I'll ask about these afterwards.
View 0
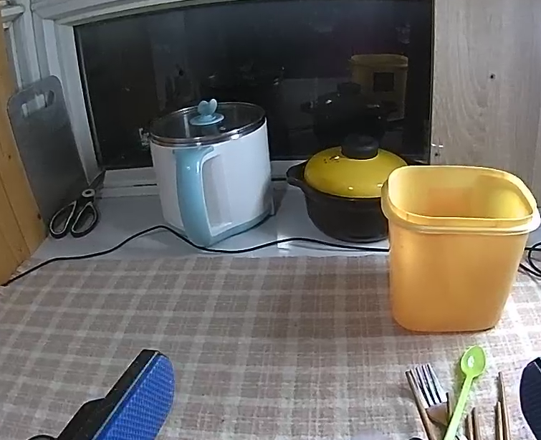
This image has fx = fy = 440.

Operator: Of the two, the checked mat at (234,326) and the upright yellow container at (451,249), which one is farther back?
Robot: The checked mat.
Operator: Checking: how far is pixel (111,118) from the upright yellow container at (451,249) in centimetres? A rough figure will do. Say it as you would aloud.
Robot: Sixty-seven centimetres.
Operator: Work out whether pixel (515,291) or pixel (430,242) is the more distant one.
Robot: Pixel (515,291).
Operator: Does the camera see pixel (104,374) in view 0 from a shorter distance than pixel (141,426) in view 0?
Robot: No.
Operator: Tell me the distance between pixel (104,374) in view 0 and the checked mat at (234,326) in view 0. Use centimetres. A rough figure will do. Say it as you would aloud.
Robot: Fifteen centimetres.
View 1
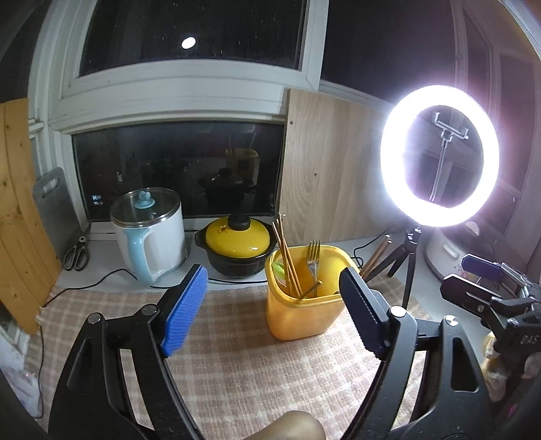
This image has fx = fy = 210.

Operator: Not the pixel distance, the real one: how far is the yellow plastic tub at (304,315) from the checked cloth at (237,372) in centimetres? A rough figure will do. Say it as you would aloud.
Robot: Fifteen centimetres.
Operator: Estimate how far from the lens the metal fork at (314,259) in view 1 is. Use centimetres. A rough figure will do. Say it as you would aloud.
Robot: Thirty-six centimetres.
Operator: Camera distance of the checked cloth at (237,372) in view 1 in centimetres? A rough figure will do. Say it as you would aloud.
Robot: Twenty-six centimetres.
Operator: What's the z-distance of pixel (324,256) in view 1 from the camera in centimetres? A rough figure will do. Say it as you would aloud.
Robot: Thirty-seven centimetres.
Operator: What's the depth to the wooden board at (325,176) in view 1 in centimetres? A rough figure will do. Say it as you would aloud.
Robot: Fifty-three centimetres.
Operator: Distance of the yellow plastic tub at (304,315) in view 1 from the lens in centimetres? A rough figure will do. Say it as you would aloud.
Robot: Twenty-seven centimetres.
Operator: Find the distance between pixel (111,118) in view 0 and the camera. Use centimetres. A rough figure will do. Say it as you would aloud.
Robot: Seventy-nine centimetres.
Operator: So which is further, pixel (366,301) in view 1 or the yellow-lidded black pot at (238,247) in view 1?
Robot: The yellow-lidded black pot at (238,247) in view 1.
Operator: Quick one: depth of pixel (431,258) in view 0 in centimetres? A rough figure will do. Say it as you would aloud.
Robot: Thirty-seven centimetres.
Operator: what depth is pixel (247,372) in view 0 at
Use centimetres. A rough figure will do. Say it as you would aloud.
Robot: Forty-one centimetres.
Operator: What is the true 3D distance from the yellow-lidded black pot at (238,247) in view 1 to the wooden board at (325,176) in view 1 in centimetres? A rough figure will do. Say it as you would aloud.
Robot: Twenty-nine centimetres.
